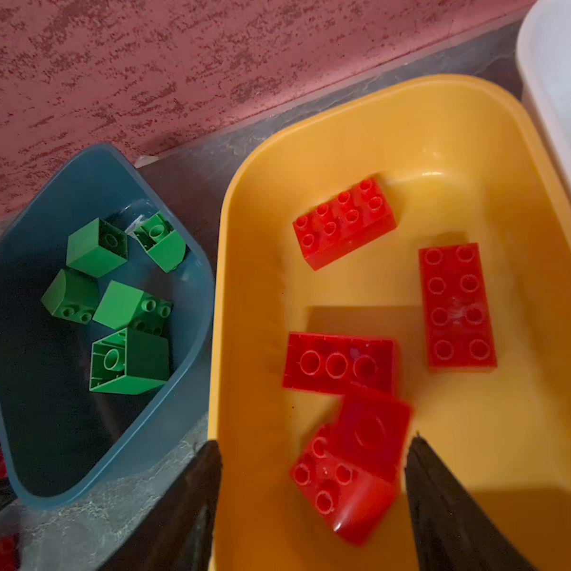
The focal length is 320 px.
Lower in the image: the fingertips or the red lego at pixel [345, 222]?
the fingertips
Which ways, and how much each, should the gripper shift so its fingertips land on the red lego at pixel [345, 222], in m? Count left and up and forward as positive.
[-0.026, 0.023, 0.140]
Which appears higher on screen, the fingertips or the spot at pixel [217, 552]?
the fingertips
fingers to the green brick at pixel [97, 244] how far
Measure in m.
0.278
